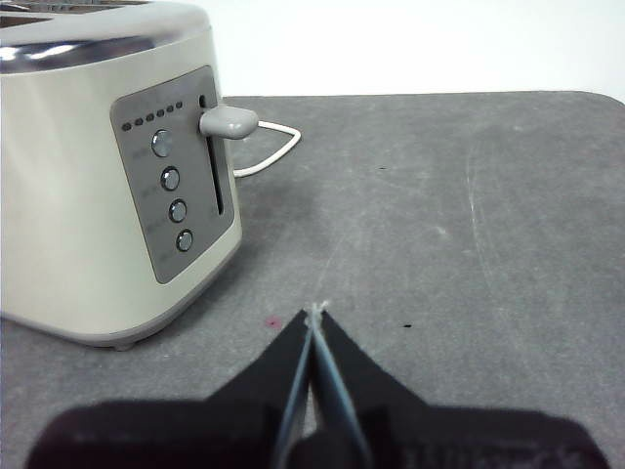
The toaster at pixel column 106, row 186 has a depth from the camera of 21.4 centimetres.
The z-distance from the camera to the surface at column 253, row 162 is 51.8 centimetres.
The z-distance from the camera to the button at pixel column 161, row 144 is 23.6 centimetres.
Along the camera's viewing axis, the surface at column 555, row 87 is 71.9 centimetres out.
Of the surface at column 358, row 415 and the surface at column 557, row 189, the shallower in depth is the surface at column 358, row 415.
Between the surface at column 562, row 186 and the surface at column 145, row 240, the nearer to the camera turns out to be the surface at column 145, row 240.
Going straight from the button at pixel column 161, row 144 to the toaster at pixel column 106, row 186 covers 3.8 centimetres.
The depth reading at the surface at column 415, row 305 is 30.8 centimetres.
